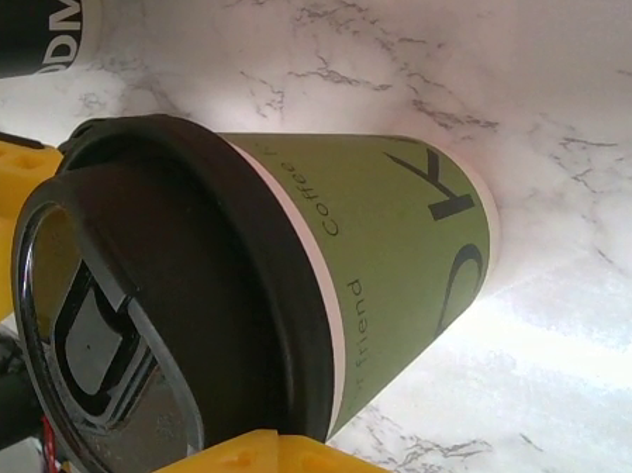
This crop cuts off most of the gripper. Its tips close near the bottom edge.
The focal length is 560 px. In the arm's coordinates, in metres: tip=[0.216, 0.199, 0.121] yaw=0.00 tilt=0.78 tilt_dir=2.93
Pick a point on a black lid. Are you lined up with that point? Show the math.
Black lid: pixel (166, 348)
Where the gripper would land if lowered straight down: (361, 406)
Offset right in the image ≈ -0.009 m
Offset up in the image ≈ 0.023 m
Image right, in the arm's axes = (cos(yaw), sin(yaw)) = (cos(0.00), sin(0.00)) = (1.000, 0.000)
Image up, in the arm's axes = (-sin(yaw), cos(yaw)) = (0.000, 1.000)
Move = offset right × image right + offset up × image up = -0.009 × (1.000, 0.000) + 0.023 × (0.000, 1.000) = (-0.009, 0.023) m
Goal = tip + move = (0.216, 0.199) + (-0.009, 0.023) = (0.207, 0.222) m
Distance to move = √((-0.009)² + 0.023²) = 0.025 m
Lined up (within 0.02 m)? 0.025 ≥ 0.02, so no
